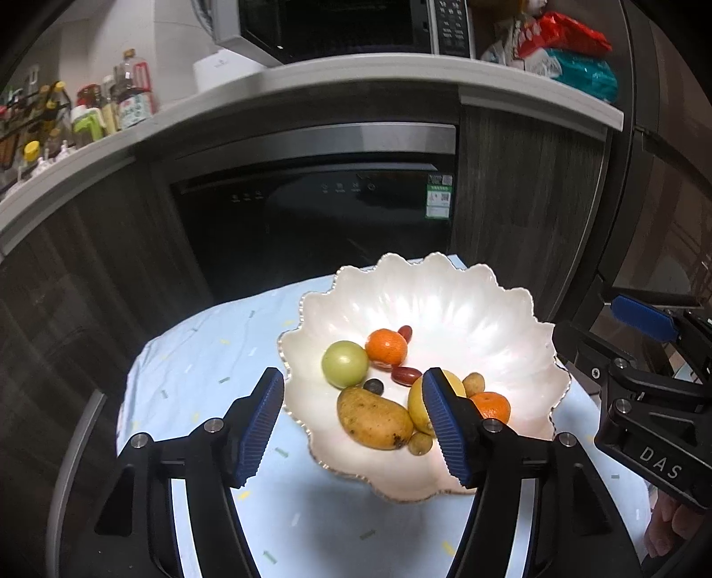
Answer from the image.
Q1. depth from camera for the spot at pixel [572, 220]
Report lengths in centimeters.
A1. roughly 40 centimetres

Q2. At which pixel can you see a green fruit, and how far away, in centimeters? Don't guess: give "N/A" if it isn't shown.
A2. [345, 362], 25 centimetres

Q3. What's the range from the camera to the white scalloped bowl at [449, 307] (centimeters)? Don't guess: give "N/A" if it isn't shown.
A3. roughly 33 centimetres

